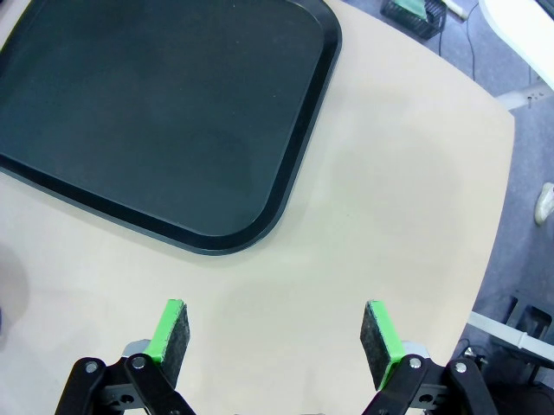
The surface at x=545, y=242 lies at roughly 1403 mm from the camera.
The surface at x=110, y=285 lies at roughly 243 mm from the camera.
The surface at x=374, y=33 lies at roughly 276 mm from the camera.
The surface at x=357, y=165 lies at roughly 275 mm from the camera.
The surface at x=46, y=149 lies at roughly 228 mm from the camera.
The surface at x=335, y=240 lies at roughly 273 mm from the camera.
